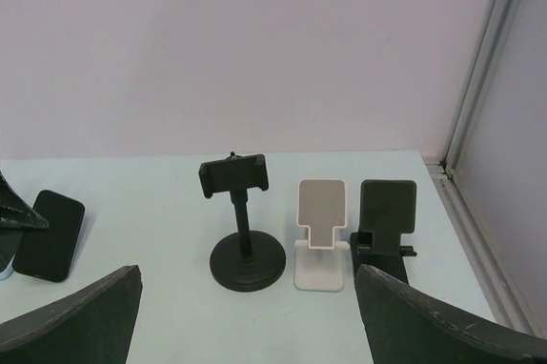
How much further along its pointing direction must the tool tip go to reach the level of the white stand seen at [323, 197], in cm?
About 26.1 cm
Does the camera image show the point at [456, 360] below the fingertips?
Yes
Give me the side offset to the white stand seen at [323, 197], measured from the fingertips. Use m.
Right by 0.097 m
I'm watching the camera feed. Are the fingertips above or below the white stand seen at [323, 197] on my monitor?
Below
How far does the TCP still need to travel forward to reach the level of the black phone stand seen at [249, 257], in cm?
About 22.8 cm
